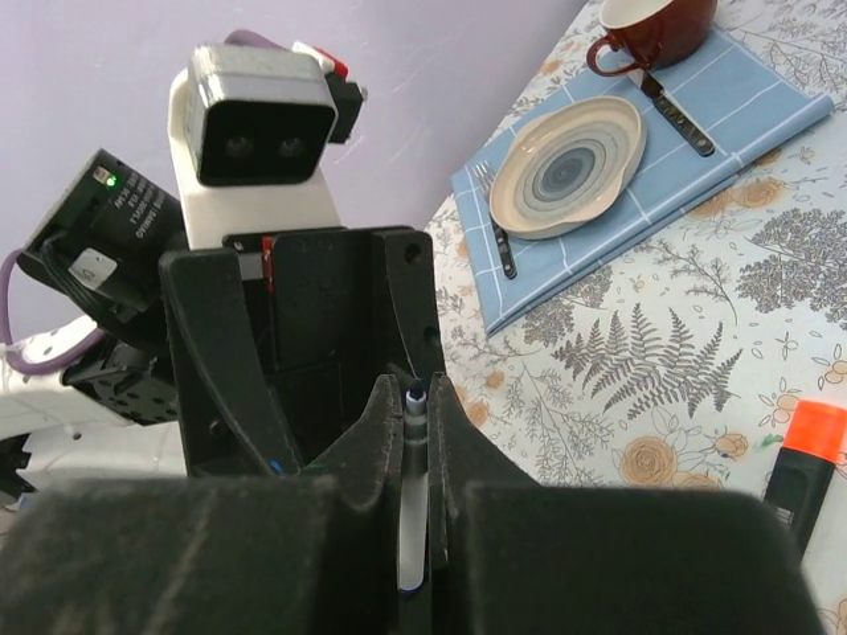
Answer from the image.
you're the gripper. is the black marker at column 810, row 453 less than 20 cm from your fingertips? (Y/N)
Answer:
N
